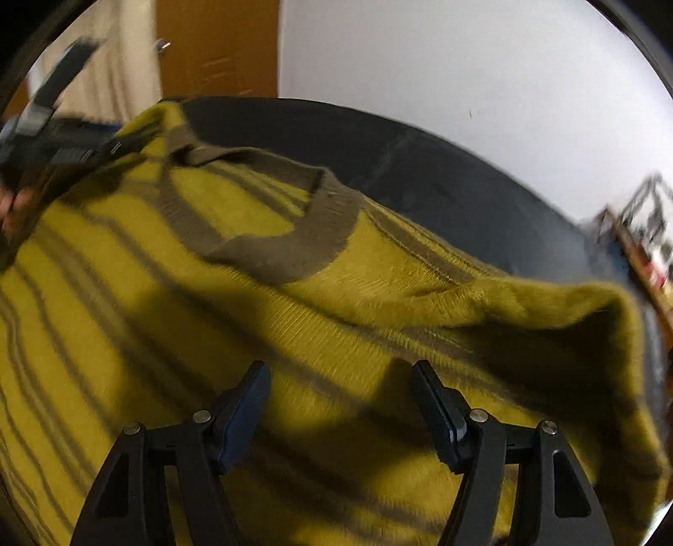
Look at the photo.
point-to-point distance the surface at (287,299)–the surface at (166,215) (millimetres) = 135
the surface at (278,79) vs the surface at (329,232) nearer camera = surface at (329,232)
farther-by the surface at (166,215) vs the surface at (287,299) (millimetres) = 27
